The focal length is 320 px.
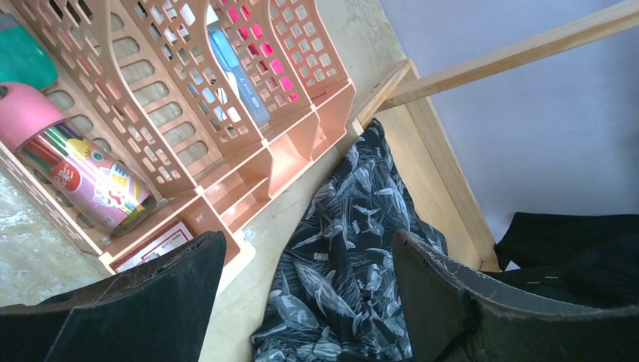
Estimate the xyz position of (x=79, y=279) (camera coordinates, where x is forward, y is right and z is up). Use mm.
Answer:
(272, -208, -81)

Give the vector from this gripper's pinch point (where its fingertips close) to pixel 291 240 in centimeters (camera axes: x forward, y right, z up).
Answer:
(27.8, -3.6, -4.9)

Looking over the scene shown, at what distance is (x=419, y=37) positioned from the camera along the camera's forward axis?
2.130ft

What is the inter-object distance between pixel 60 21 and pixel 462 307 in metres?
0.310

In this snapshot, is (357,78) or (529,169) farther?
(529,169)

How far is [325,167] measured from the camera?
48.4 centimetres

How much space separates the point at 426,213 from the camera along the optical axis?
2.174 feet

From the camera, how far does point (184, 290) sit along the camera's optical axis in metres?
0.104

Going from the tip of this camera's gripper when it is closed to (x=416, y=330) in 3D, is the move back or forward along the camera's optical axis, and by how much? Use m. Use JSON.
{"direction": "back", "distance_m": 0.036}

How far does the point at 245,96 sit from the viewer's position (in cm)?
38.4

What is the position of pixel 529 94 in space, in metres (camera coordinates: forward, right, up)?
(0.610, 0.390, 0.170)

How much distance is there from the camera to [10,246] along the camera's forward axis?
0.246 m

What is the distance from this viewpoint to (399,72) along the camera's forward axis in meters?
0.563

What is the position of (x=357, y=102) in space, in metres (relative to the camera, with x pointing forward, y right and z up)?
(0.532, 0.055, 0.135)

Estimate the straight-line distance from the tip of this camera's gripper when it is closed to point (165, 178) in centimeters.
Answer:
19.6

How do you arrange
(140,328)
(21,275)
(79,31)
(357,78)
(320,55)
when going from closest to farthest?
(140,328) → (79,31) → (21,275) → (320,55) → (357,78)

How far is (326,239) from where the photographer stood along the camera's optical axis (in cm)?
43.7

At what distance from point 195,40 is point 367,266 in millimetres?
362

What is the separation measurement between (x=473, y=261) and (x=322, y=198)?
0.529 meters

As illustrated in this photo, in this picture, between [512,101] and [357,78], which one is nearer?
[357,78]

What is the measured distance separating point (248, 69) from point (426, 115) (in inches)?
15.55

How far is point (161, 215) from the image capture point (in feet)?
0.862

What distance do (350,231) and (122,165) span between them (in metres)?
0.293

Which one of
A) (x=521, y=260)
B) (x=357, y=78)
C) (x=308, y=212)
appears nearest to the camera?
(x=308, y=212)

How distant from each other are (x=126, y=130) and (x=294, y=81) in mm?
169

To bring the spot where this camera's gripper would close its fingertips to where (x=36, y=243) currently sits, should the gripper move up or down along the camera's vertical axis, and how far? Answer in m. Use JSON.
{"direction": "down", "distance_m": 0.022}

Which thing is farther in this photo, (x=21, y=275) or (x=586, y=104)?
(x=586, y=104)
